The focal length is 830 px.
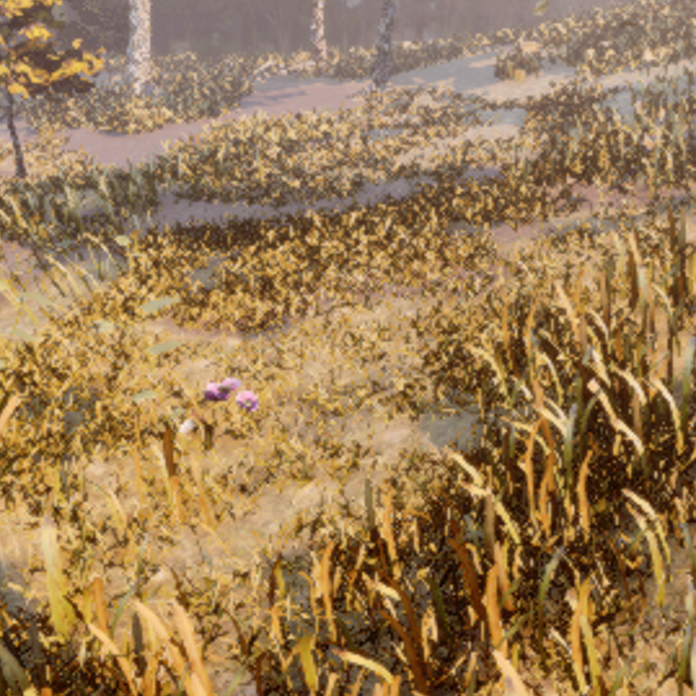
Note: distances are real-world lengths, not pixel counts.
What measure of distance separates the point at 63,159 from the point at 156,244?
66.8 feet

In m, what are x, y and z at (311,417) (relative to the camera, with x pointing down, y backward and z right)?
(0.93, -10.68, -0.39)

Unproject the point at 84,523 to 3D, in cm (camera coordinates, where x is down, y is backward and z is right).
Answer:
(171, -822, -243)

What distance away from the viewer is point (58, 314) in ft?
51.1

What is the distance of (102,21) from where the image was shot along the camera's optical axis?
56.6 metres

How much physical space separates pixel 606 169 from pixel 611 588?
14.4m

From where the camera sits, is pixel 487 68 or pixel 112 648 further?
pixel 487 68

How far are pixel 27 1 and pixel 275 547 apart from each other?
2571 cm

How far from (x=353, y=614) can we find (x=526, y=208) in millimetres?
12286

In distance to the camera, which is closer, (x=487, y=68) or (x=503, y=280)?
(x=503, y=280)

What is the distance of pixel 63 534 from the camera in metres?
8.94

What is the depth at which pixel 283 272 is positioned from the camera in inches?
619

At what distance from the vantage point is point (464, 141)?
25199 millimetres

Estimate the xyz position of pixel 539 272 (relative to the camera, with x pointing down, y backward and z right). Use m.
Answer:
(-1.17, -13.19, 3.14)

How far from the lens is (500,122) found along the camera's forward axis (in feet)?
94.9

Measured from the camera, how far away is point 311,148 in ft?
94.5

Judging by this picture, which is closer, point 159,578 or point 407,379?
point 159,578

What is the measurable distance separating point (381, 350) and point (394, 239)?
4.03m

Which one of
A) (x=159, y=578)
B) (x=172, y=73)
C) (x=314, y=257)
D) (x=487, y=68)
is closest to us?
(x=159, y=578)

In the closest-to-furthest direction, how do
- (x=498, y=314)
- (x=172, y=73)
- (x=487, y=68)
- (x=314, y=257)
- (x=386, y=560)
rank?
(x=386, y=560), (x=498, y=314), (x=314, y=257), (x=487, y=68), (x=172, y=73)

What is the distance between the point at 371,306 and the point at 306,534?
244 inches

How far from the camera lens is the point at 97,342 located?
13.8m

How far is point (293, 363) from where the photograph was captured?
12368mm
